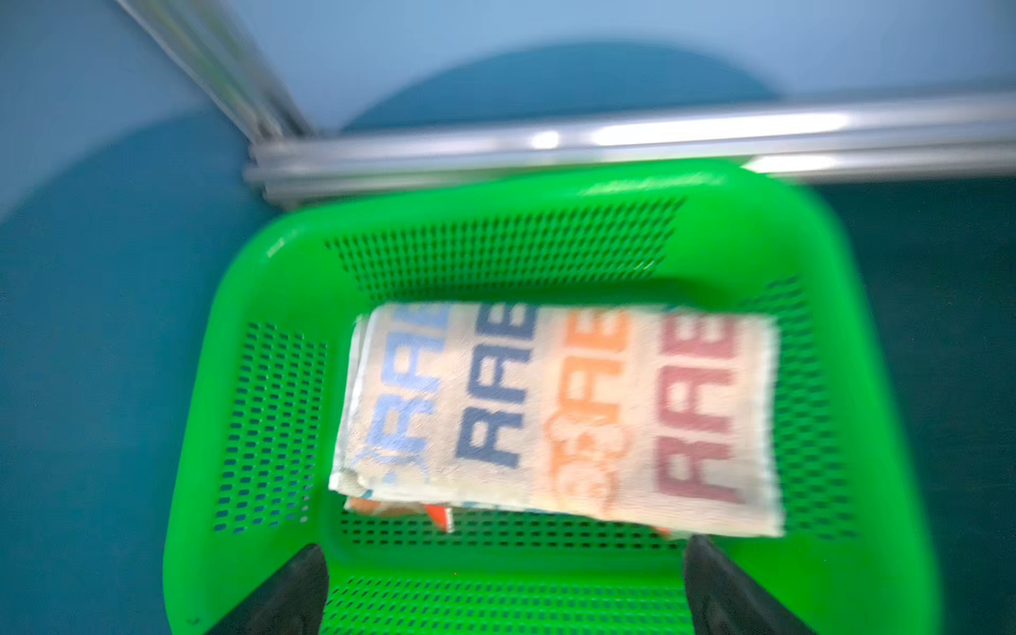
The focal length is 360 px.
If the robot picked up the green basket @ (x=696, y=232), which way would it have to carry it in the image to reach the lettered towel @ (x=601, y=413), down or up? Down.
Would the green basket @ (x=696, y=232) have to shift to the right or to the left to be centred horizontally in the shot? Left.
